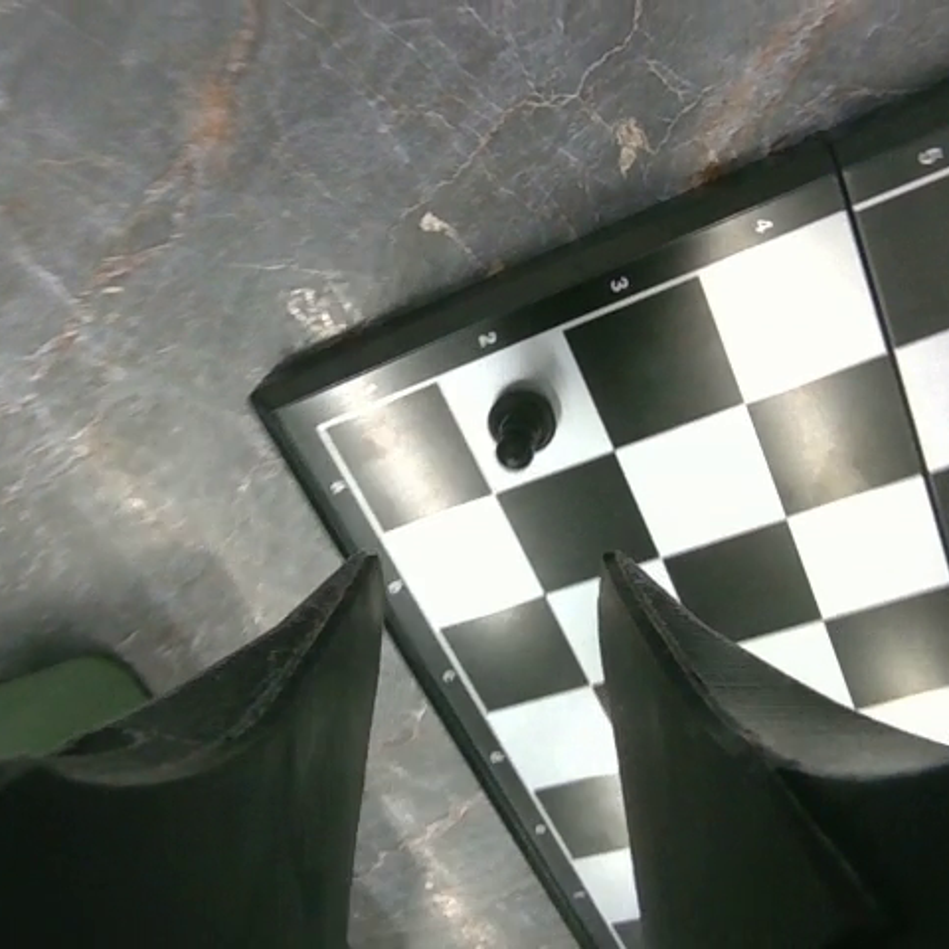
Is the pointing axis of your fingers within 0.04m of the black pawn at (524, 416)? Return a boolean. true
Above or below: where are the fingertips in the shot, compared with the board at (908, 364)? below
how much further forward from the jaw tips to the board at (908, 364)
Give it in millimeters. roughly 54mm
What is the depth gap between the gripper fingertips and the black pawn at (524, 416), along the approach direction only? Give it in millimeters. roughly 50mm
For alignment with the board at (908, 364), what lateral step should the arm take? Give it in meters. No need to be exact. right: 0.09m
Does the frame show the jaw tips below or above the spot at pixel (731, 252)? below
